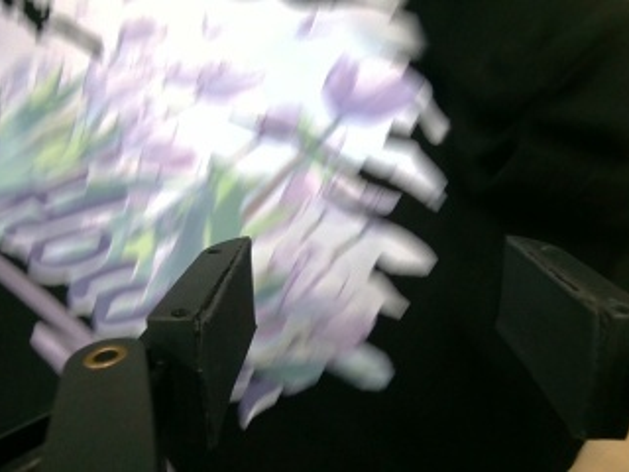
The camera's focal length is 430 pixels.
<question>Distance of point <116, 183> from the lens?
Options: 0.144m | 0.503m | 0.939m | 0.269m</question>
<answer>0.144m</answer>
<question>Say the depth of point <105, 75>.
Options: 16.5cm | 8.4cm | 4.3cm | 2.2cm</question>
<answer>16.5cm</answer>
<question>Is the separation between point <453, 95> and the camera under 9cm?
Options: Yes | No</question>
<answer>No</answer>
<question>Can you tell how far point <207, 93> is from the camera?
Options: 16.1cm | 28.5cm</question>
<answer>16.1cm</answer>
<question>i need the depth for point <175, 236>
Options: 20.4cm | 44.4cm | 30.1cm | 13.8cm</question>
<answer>13.8cm</answer>
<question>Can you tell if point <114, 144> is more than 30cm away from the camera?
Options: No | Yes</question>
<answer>No</answer>
